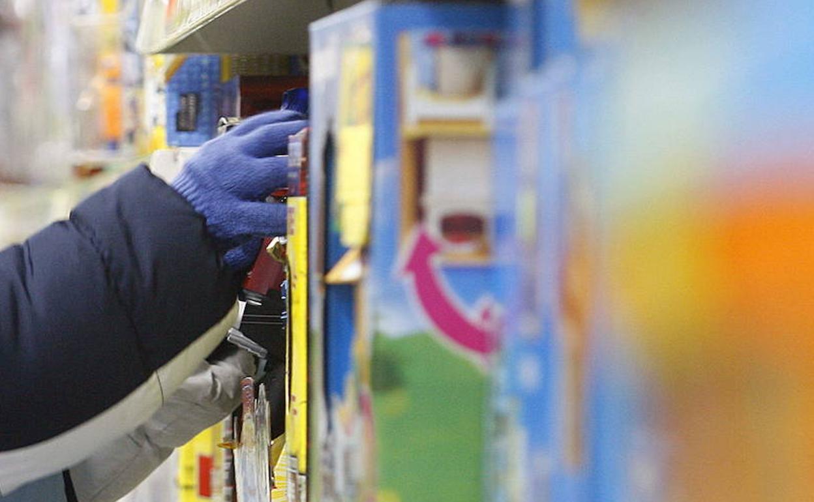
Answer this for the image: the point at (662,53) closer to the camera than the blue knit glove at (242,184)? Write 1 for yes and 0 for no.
1
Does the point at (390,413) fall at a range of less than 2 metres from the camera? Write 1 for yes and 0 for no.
1
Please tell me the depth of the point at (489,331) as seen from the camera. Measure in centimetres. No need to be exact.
Roughly 92 centimetres
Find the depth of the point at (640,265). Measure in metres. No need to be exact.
Roughly 0.85 metres
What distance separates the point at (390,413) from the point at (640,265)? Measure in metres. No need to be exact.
Roughly 0.17 metres
